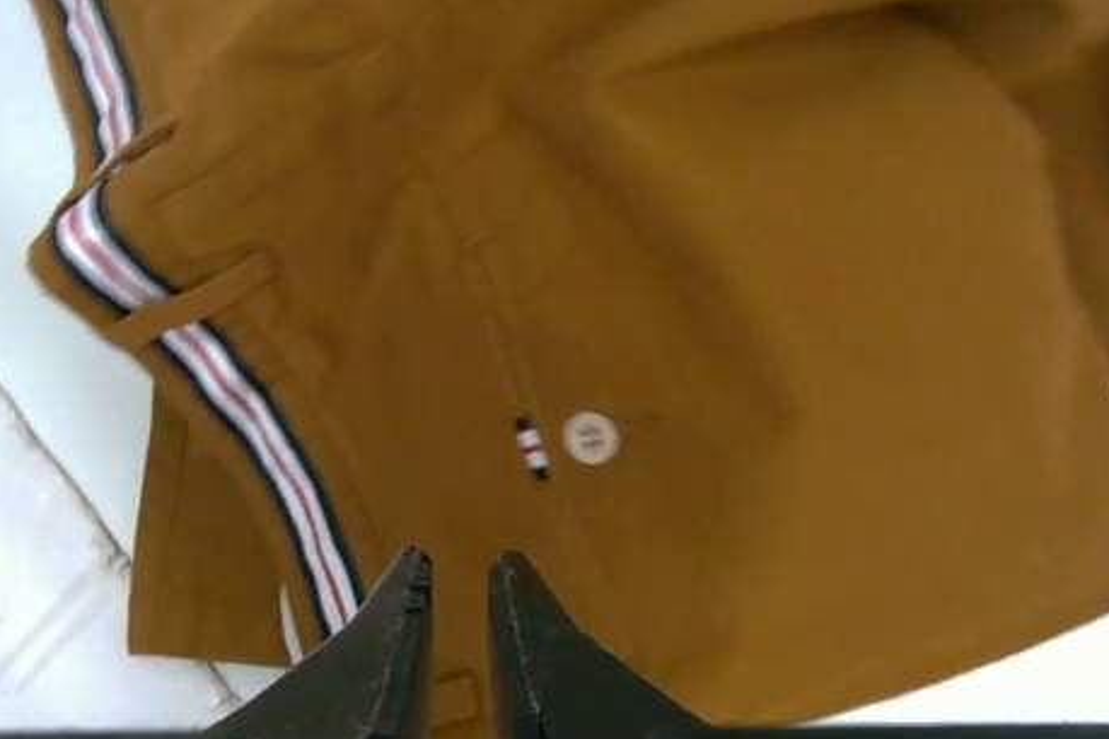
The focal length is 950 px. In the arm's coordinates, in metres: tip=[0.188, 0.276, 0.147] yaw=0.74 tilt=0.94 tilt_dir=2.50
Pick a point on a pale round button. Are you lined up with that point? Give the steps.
Pale round button: at (590, 431)
Spot straight below the gripper: (575, 540)
Gap right in the image: about 0.006 m
Gap up in the image: about 0.030 m
Image right, in the arm's axes = (cos(yaw), sin(yaw)) = (cos(0.74), sin(0.74)) = (0.738, 0.674)
Image up, in the arm's axes = (-sin(yaw), cos(yaw)) = (-0.674, 0.738)
Move = gap right * image right + gap up * image up = 0.006 * (0.738, 0.674) + 0.030 * (-0.674, 0.738) = (-0.016, 0.026) m
Target = tip + move = (0.188, 0.276) + (-0.016, 0.026) = (0.172, 0.302) m
Distance to move = sqrt((-0.016)^2 + 0.026^2) = 0.031 m
Lined up (within 0.02 m)? 0.031 >= 0.02, so no
